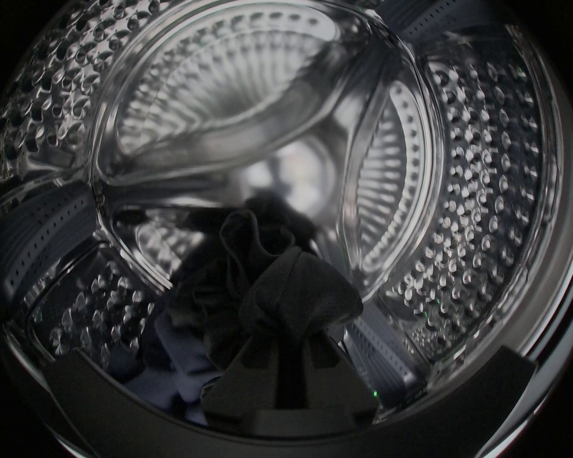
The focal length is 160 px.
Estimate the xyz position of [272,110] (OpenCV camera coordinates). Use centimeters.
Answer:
(-1.1, -10.1, 11.2)

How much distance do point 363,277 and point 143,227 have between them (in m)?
0.337

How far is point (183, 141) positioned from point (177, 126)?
19mm

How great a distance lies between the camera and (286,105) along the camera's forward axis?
11.2cm

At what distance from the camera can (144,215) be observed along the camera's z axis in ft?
0.489

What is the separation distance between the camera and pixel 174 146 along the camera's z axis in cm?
12.0

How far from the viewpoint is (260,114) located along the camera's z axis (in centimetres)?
11.2

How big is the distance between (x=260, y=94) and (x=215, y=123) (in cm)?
4.8

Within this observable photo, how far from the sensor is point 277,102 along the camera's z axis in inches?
4.37

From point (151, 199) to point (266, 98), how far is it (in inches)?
6.26

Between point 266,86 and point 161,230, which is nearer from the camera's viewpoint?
point 266,86

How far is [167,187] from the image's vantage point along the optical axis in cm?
13.6

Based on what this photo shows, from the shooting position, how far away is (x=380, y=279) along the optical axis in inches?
9.29

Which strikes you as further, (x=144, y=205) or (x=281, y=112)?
(x=144, y=205)

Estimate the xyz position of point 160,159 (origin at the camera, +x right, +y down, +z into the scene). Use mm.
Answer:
(-130, -71, 125)

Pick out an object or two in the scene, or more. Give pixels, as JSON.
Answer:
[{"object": "drum", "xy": [478, 179]}]

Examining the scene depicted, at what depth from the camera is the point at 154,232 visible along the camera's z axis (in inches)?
6.43
